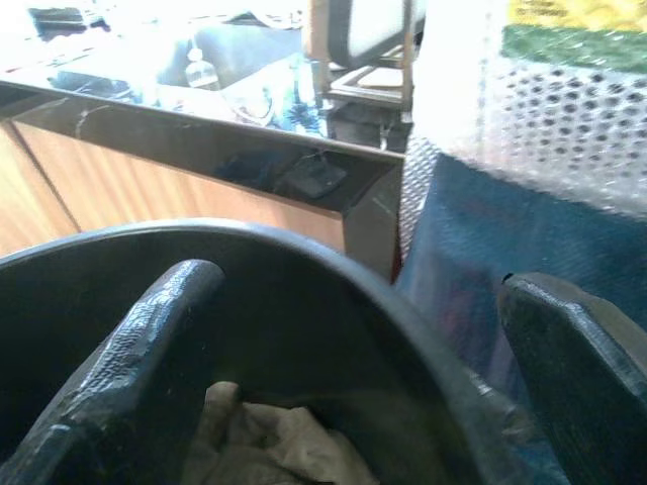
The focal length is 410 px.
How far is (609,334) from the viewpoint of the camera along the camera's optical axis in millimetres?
67

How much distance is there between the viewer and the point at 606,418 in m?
0.065

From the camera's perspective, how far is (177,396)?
71mm

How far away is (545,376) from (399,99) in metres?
0.408

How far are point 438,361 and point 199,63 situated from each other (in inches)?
44.85

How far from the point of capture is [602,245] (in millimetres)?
212

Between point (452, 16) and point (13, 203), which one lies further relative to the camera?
point (13, 203)

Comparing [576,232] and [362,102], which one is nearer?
[576,232]

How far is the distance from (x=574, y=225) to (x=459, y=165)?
7.5 centimetres

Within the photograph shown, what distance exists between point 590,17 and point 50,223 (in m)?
1.223

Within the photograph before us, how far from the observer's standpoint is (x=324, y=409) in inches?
9.38

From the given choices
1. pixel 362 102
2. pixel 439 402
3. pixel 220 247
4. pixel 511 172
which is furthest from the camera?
pixel 362 102

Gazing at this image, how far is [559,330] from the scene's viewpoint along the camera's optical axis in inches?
3.00

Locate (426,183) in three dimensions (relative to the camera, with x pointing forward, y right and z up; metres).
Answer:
(0.333, 0.080, 0.048)

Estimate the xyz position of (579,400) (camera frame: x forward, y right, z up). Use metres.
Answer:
(0.072, 0.044, -0.028)

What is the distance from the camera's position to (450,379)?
119mm

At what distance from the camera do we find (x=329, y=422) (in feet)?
0.788

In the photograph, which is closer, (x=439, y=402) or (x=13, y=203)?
(x=439, y=402)

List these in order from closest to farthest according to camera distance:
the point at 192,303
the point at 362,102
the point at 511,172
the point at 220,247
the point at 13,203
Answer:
the point at 192,303
the point at 220,247
the point at 511,172
the point at 362,102
the point at 13,203

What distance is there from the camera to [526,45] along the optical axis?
0.176 m

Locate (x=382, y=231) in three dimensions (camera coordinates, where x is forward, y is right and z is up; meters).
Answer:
(0.478, 0.065, 0.012)

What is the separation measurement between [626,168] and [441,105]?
0.100 m
